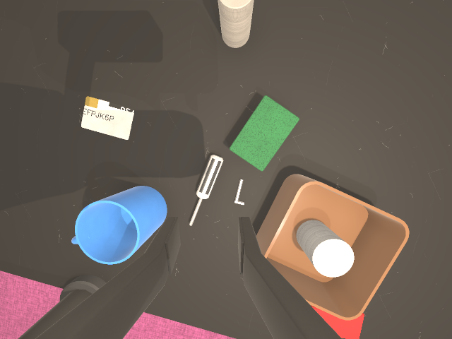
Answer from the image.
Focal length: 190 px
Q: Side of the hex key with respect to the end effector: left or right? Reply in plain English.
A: Right, judging by the image.
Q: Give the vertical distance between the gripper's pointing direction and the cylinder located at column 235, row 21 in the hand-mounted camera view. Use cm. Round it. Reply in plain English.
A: Shift 17 centimetres up to line up.
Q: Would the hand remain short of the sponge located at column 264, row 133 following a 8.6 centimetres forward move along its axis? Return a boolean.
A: true
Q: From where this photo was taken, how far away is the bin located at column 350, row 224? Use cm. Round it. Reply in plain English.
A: About 32 centimetres.
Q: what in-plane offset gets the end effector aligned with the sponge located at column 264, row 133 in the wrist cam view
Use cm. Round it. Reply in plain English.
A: It needs 7 centimetres right and 3 centimetres up.
